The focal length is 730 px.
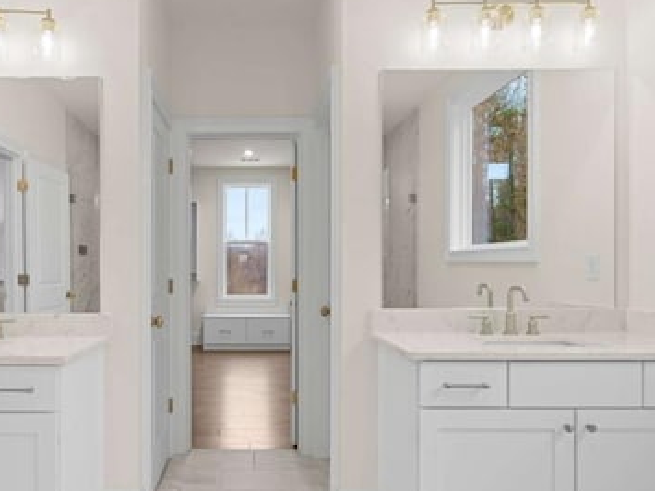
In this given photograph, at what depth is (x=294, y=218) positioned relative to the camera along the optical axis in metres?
4.52

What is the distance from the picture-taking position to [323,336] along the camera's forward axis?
440 cm

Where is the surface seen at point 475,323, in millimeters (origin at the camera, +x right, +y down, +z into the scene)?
(631, 342, 3252)

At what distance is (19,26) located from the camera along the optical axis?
121 inches

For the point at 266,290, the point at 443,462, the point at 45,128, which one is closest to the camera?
the point at 443,462

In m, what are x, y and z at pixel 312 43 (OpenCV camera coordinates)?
(-0.10, -1.21, 4.41)

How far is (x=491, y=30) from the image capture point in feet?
10.8

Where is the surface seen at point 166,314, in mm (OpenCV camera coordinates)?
(-931, 401, 4143)

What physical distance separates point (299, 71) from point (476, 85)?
1.43m

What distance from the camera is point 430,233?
3.30 metres

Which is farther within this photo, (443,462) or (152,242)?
(152,242)

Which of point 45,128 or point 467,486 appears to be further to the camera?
point 45,128

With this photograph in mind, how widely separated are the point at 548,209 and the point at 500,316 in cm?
51

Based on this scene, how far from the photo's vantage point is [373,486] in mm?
3211

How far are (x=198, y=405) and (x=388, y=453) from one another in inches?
132

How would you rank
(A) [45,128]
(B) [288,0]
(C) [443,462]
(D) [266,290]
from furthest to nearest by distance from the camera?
(D) [266,290]
(B) [288,0]
(A) [45,128]
(C) [443,462]

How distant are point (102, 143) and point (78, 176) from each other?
179mm

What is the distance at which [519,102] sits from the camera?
3318 millimetres

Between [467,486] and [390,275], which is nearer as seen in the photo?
[467,486]

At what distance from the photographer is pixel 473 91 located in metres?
3.33

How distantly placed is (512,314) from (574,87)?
1.02 metres

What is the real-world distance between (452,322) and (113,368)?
1.50 metres

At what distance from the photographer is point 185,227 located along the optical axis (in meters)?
4.34
